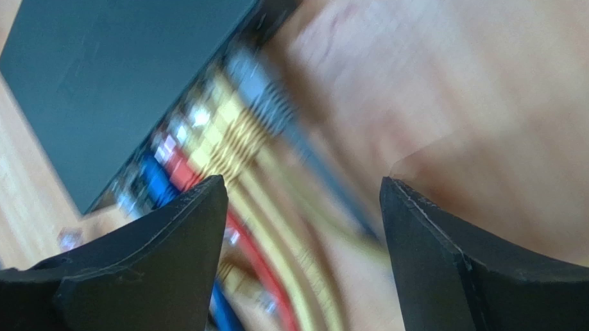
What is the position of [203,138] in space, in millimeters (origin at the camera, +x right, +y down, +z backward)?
(-36, -11, -168)

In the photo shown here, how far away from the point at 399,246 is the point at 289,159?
5.9 cm

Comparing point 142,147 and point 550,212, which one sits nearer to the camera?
point 550,212

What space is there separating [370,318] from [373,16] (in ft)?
0.387

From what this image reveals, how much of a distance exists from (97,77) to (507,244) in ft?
0.574

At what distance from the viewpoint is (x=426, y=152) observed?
0.140 meters

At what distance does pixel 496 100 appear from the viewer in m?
0.123

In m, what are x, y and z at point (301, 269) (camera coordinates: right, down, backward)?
(0.003, 0.045, -0.182)

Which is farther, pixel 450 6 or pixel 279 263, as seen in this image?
pixel 279 263

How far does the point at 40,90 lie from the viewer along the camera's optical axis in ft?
0.696

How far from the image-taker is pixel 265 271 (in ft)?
0.609

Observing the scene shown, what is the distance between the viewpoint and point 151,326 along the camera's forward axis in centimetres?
8.3

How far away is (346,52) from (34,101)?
6.71 inches

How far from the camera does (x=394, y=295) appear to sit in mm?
163

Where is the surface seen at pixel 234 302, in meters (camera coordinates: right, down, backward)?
(-0.030, 0.068, -0.212)

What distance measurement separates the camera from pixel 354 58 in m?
0.144

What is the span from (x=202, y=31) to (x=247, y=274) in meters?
0.112

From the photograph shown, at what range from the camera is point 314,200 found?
0.558ft

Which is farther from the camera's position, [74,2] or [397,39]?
[74,2]

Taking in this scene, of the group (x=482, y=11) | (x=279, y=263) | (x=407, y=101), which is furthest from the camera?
(x=279, y=263)

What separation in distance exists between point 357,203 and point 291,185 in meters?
0.028

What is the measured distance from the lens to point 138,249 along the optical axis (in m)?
0.085

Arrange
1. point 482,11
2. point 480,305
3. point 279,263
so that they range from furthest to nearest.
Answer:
point 279,263
point 482,11
point 480,305
